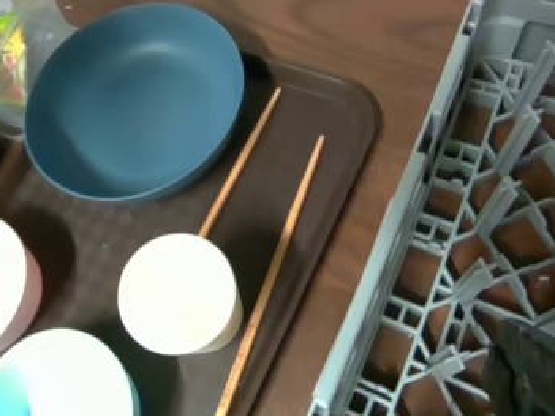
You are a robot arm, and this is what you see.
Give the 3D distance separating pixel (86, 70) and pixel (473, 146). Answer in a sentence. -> That's roughly 353 millimetres.
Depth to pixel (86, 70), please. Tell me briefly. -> 476 millimetres, roughly.
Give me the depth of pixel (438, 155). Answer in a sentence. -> I'd say 408 millimetres.
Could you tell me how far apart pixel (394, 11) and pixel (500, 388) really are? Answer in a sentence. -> The distance is about 450 millimetres.
